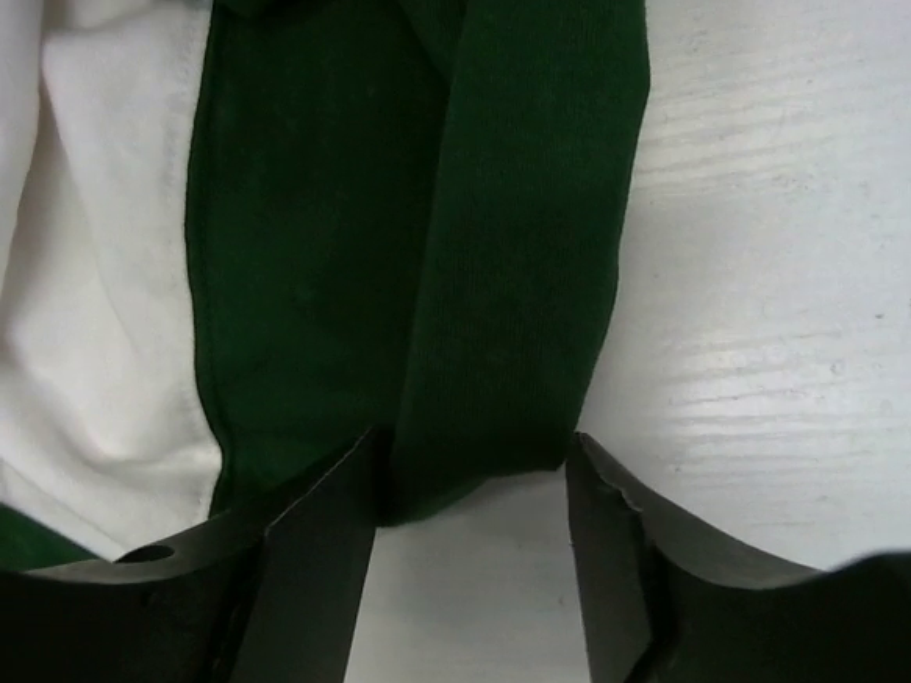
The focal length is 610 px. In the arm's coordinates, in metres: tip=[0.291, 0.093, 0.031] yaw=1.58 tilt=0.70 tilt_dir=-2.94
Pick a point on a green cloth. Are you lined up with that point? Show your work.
Green cloth: at (411, 163)
Where the gripper would land, going straight down: (474, 447)
Gap right in the picture ≈ -0.017 m
Gap up in the picture ≈ 0.068 m
Picture right, in the arm's axes = (cos(yaw), sin(yaw)) = (cos(1.58), sin(1.58)) = (-0.009, 1.000)
Picture up, in the arm's axes = (-sin(yaw), cos(yaw)) = (-1.000, -0.009)
Move = gap right × picture right + gap up × picture up = -0.017 × (-0.009, 1.000) + 0.068 × (-1.000, -0.009) = (-0.068, -0.018) m
Target = tip + move = (0.291, 0.093) + (-0.068, -0.018) = (0.223, 0.075) m
Length of the move = √((-0.068)² + (-0.018)²) = 0.070 m
Lined up (within 0.02 m)? 0.070 ≥ 0.02, so no
